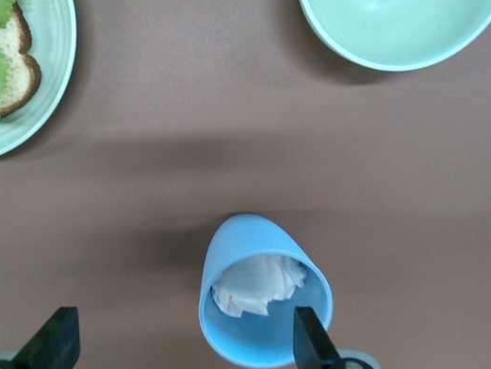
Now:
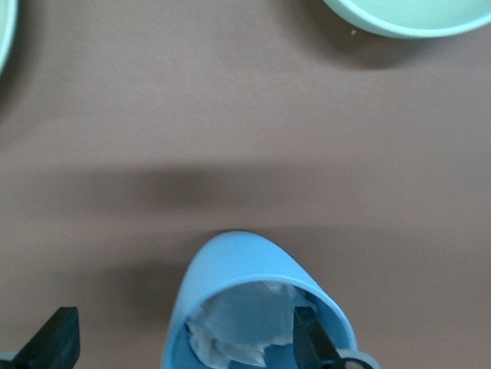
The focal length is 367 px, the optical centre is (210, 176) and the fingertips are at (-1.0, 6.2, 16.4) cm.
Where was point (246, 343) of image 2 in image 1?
[254, 298]
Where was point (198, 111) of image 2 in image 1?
[216, 119]
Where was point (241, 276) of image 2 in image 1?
[251, 251]
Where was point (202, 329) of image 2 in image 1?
[221, 288]
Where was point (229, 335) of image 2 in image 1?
[241, 292]
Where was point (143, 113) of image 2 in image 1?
[172, 120]
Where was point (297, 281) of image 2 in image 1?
[293, 254]
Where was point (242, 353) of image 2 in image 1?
[251, 305]
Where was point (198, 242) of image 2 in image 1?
[217, 221]
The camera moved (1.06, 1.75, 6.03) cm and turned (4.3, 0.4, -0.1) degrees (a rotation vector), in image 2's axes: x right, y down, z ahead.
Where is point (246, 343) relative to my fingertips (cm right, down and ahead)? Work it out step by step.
Same point in image 1: (254, 298)
Lens distortion: small
With the camera's turn undone = (254, 298) rotated by (-4.3, -0.4, 0.1) degrees = (252, 329)
Shift in y = 329 − 343 = -14 px
Pixels from centre = 329 − 176 = 153 px
Depth = (focal length × move down − pixels from centre × move ahead) / shift = (367 × 1.75 − 153 × 6.03) / (-14) = (642.25 − 922.59) / (-14) = -280.34 / (-14) = 20.0 cm
Right of the camera = (x − centre x) × depth / focal length = (246 − 210) × 20.0 / 367 = 2.0 cm
Down from the camera = (y − centre y) × depth / focal length = (343 − 176) × 20.0 / 367 = 9.1 cm
From the fingertips = (right, down, depth) − fingertips = (2.0, 9.1, 20.0) − (-1.0, 6.2, 16.4) = (3.0, 2.9, 3.6) cm
Between the fingers? no
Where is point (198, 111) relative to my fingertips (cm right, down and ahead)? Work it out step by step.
Same point in image 1: (216, 119)
Lens distortion: small
With the camera's turn undone = (216, 119) rotated by (-4.3, -0.4, 0.1) degrees = (213, 147)
Shift in y = 147 − 111 = 36 px
Pixels from centre = 147 − 176 = -29 px
Depth = (focal length × move down − pixels from centre × move ahead) / shift = (367 × 1.75 − (-29) × 6.03) / 36 = (642.25 − (-174.87)) / 36 = 817.12 / 36 = 22.7 cm
Right of the camera = (x − centre x) × depth / focal length = (198 − 210) × 22.7 / 367 = -0.7 cm
Down from the camera = (y − centre y) × depth / focal length = (111 − 176) × 22.7 / 367 = -4.0 cm
From the fingertips = (right, down, depth) − fingertips = (-0.7, -4.0, 22.7) − (-1.0, 6.2, 16.4) = (0.3, -10.2, 6.3) cm
Between the fingers? no
